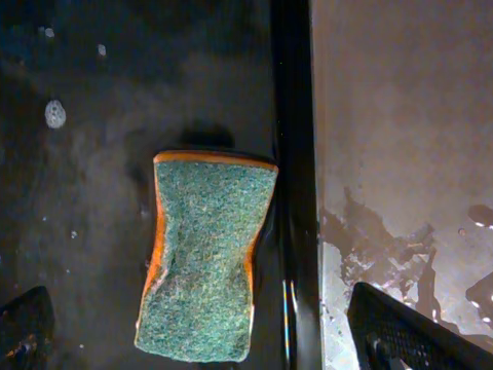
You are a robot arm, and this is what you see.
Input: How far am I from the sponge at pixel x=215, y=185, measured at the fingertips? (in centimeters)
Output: 5.8
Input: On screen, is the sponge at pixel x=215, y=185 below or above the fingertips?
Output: above
